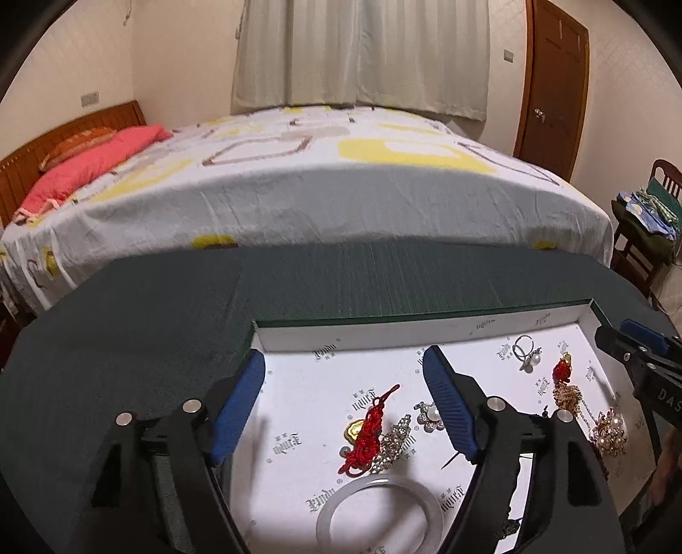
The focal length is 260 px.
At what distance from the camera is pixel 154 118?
122.9cm

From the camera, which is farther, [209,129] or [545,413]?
[209,129]

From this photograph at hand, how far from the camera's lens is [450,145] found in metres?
0.498

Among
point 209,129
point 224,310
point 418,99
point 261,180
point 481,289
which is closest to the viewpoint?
point 224,310

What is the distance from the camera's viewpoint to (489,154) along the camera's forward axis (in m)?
0.503

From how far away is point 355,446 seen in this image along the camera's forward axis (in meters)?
0.133

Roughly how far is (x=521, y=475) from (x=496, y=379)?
80mm

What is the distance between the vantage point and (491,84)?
118.6 centimetres

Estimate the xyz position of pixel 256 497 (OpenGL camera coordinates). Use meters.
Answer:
(-0.051, -0.124, -0.108)

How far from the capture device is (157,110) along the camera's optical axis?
119.5 centimetres

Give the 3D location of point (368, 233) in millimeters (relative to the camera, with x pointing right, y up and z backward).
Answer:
(32, 70, -351)

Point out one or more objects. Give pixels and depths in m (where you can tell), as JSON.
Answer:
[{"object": "dark green table", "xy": [127, 341], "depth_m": 0.197}, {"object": "patterned sheet", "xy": [320, 179], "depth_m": 0.325}, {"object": "pearl ring", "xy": [526, 351]}, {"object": "shallow white-lined box", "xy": [383, 330], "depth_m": 0.180}, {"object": "white bangle", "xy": [379, 509]}, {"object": "rhinestone clip", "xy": [394, 443], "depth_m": 0.137}]

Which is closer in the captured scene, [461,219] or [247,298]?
[247,298]

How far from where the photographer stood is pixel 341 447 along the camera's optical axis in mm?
137

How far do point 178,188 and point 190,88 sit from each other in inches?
64.99

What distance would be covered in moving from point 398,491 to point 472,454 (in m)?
0.086

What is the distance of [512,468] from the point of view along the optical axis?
0.044 meters

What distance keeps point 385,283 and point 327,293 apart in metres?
0.064
